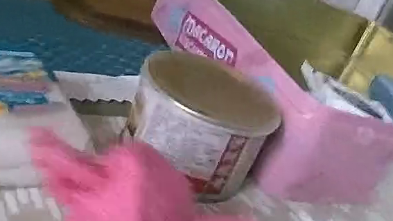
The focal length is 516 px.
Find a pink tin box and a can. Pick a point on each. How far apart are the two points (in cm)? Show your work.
Pink tin box: at (358, 160), depth ~ 33.2 cm
Can: at (206, 133), depth ~ 26.7 cm
Difference across the image ~ 9.8 cm
Depth difference = 33.2 - 26.7 = 6.5 cm
Straight-line distance = sqrt(difference across the image**2 + depth difference**2) = sqrt(9.8**2 + 6.5**2) = 11.8 cm
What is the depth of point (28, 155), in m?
0.226
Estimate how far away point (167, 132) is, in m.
0.270
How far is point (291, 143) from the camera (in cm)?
31.2
